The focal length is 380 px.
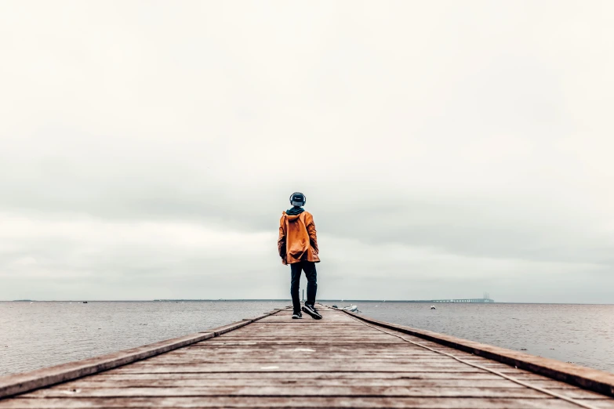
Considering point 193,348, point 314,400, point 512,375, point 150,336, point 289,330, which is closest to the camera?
point 314,400

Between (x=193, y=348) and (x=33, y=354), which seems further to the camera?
(x=33, y=354)

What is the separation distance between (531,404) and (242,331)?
572 centimetres

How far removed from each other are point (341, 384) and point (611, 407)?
5.65ft

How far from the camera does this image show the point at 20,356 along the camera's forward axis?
3142 centimetres

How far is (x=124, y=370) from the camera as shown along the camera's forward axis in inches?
138

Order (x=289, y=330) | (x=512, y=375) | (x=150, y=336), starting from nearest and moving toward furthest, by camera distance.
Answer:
(x=512, y=375) < (x=289, y=330) < (x=150, y=336)

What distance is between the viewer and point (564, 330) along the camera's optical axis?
64500mm

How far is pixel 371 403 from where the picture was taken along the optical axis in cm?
242

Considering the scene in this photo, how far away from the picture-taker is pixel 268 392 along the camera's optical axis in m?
2.63

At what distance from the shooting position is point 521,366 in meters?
3.59

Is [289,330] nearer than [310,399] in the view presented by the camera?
No

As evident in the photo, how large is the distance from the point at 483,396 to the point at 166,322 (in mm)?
79360

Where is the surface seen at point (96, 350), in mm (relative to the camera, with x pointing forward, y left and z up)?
(33438, 18605, -12899)

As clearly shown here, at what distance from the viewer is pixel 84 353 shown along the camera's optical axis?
31859 mm

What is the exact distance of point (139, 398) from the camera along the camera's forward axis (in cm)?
256

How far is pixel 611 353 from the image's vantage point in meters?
35.0

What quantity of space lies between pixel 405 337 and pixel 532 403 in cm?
403

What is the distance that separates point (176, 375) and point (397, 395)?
1858mm

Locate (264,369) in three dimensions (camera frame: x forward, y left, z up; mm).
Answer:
(3436, 384, -1496)

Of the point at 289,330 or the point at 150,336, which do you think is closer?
the point at 289,330

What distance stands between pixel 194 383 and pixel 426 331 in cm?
469

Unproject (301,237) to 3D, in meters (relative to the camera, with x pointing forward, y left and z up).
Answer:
(9.09, 0.13, -0.80)
